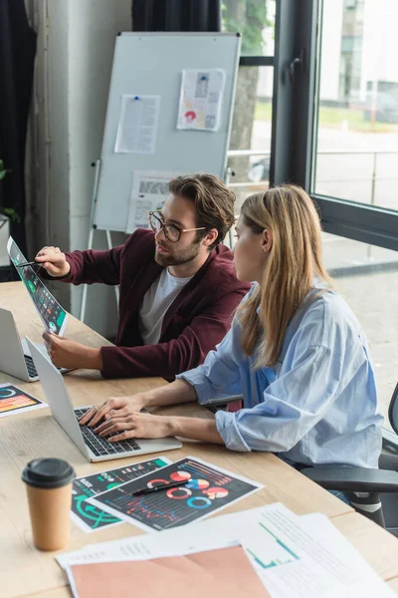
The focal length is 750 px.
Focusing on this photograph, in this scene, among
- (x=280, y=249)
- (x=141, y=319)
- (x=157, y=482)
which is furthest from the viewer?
(x=141, y=319)

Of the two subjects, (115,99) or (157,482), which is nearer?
(157,482)

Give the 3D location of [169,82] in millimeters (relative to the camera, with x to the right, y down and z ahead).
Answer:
(-143, -1051, 3631)

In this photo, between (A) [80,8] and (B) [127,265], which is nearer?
(B) [127,265]

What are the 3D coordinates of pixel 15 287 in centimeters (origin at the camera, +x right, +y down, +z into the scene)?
(-71, -4, 290)

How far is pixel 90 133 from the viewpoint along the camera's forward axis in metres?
4.00

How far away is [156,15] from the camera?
3.81 m

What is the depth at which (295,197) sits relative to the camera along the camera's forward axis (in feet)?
5.47

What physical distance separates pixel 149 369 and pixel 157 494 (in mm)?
683

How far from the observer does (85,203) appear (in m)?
4.05

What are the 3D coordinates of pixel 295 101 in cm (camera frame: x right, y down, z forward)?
(43, -89, 336)

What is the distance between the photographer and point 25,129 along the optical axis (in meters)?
4.20

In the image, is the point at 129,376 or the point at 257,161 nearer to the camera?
the point at 129,376

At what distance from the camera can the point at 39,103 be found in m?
4.20

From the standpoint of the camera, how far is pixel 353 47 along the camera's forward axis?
3.12 meters

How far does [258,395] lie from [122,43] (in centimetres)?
247

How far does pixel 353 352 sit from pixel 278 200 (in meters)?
0.37

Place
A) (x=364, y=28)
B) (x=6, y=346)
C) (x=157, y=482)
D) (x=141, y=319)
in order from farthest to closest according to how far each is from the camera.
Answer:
(x=364, y=28)
(x=141, y=319)
(x=6, y=346)
(x=157, y=482)

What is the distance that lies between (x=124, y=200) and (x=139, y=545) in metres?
2.76

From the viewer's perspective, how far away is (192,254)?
7.18 ft

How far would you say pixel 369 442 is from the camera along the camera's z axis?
5.47ft

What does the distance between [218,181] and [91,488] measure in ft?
3.73

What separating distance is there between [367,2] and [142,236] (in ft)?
4.73
